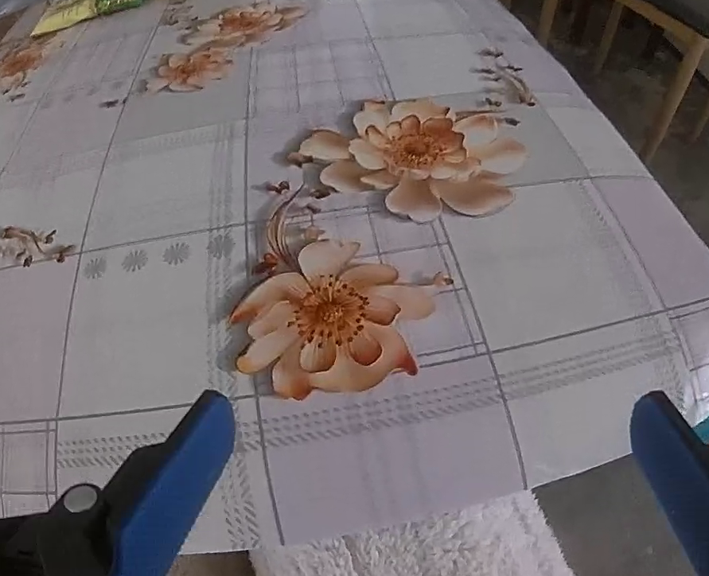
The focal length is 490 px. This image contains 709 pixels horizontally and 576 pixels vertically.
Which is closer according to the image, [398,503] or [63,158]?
[398,503]

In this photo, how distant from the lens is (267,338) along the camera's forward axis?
20.9cm

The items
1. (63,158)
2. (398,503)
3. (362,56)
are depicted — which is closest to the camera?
(398,503)

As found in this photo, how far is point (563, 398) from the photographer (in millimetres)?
191

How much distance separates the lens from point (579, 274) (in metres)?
0.226

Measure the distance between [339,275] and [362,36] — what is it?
0.243 metres

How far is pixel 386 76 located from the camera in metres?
0.326

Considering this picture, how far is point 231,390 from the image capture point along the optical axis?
0.196 metres

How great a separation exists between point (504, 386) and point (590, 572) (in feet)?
1.755

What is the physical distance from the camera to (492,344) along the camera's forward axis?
0.206m

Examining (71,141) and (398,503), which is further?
(71,141)

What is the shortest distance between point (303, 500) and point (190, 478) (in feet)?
0.307

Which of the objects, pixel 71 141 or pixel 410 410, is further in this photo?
pixel 71 141

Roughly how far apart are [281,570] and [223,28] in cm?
41.2

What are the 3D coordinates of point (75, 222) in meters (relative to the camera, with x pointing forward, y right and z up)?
(0.253, -0.166, 0.036)

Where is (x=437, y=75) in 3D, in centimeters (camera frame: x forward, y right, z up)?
(32.6, 5.7, 15.4)

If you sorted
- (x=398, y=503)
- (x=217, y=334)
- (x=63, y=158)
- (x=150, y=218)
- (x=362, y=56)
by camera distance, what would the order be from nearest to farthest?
(x=398, y=503)
(x=217, y=334)
(x=150, y=218)
(x=63, y=158)
(x=362, y=56)

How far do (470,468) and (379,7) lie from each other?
400mm

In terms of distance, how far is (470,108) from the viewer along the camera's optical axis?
0.302 metres

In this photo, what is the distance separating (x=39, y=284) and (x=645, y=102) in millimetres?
1382

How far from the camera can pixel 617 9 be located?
996mm

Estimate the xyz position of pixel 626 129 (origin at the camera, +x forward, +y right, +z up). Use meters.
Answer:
(1.010, 0.655, 0.388)

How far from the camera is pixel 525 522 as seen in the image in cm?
17.8
